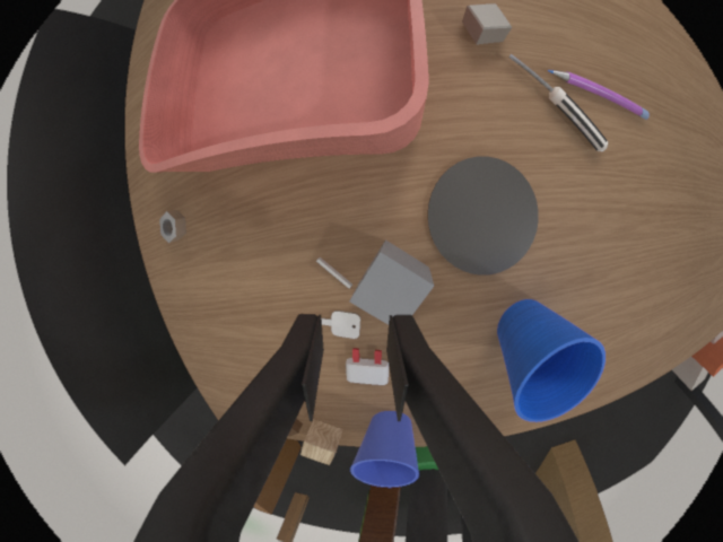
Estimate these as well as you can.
Prompt: Tell me the distance from the viewpoint to the block seen at (x=392, y=283). I need it in inches. Leave out the unit.
Response: 6.7

Prompt: Range to the bin seen at (x=281, y=81)? I need it in inches. Leave out the unit.
Response: 6.8

Prompt: camera to the spot at (x=305, y=163) longer than camera to the key seen at (x=343, y=323)?
Response: No.

Prompt: Let me check the distance from the spot at (x=538, y=451) to the coaster seen at (x=482, y=215). I need it in inches. Leave out the unit.
Response: 85.9

Prompt: Estimate the distance between the camera and the cup seen at (x=557, y=375). I need it in inches. Leave out the unit.
Response: 6.2

Prompt: Can you tell how far the plug seen at (x=367, y=369) is from the camera? I need it in inches. Leave out the unit.
Response: 9.2

